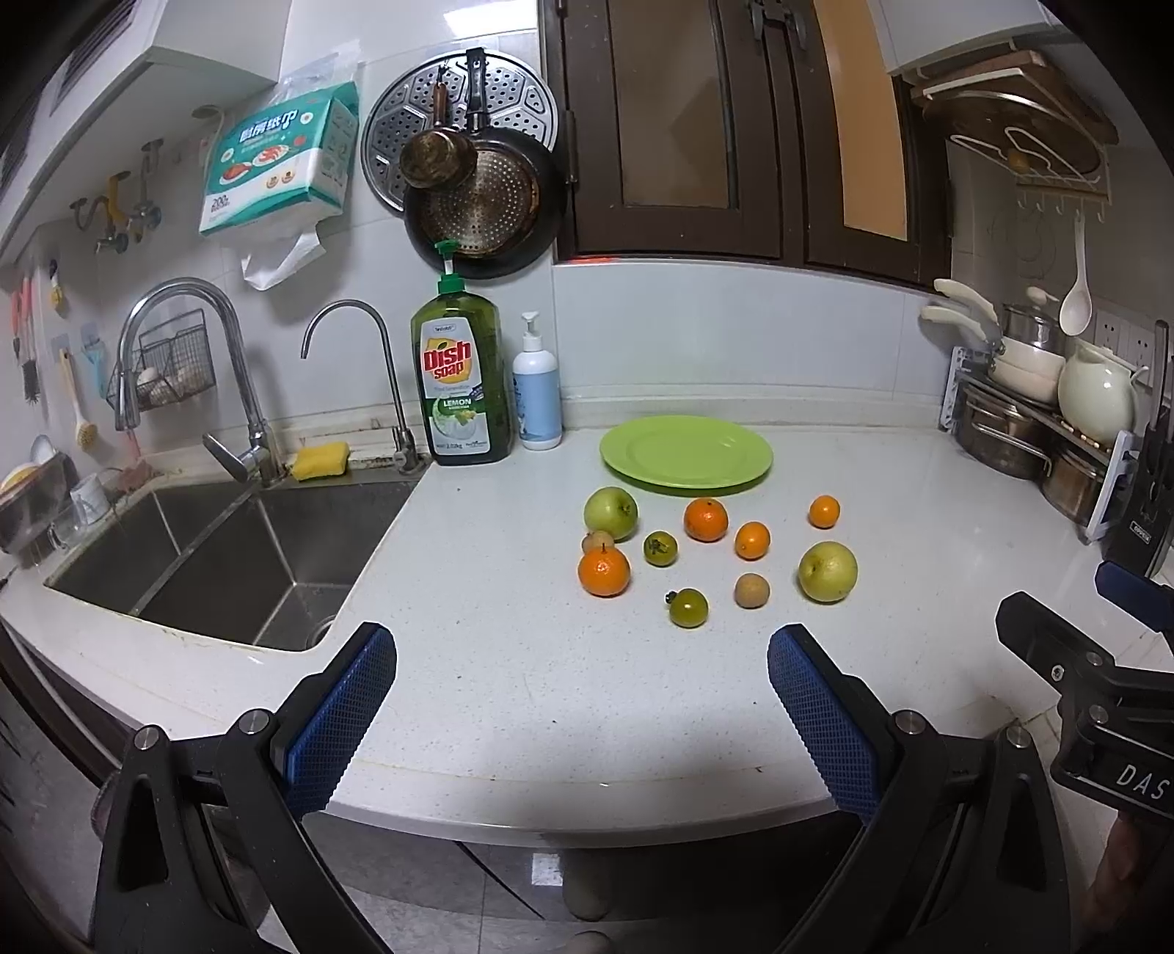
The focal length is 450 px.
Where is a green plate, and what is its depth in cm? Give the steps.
Position in the image: (679, 452)
Edge pixels: (600, 444), (772, 460)
Size in the image = sqrt((772 - 600)^2 + (460 - 444)^2) = 173 px
True size ≈ 21.9 cm
Depth = focal length * true size / size in the image = 450 * 21.9 / 173 = 57.0 cm
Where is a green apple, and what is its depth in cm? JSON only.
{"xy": [829, 571], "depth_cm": 30.7}
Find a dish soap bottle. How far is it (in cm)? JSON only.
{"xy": [454, 329], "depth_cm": 49.8}
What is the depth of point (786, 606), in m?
0.327
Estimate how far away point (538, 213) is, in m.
0.503
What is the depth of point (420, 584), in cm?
37.7
